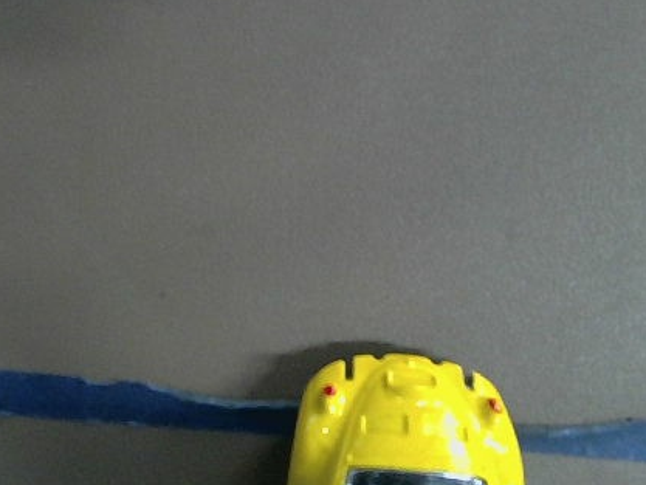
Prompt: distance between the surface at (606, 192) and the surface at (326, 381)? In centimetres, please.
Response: 7.4 centimetres.

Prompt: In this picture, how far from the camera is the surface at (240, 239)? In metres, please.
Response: 0.158 metres.

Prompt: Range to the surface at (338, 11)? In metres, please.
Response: 0.156 metres.

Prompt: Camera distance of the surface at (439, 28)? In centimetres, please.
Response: 15.7 centimetres.

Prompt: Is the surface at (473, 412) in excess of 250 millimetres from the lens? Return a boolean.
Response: False

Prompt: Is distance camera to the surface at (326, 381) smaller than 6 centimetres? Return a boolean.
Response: False

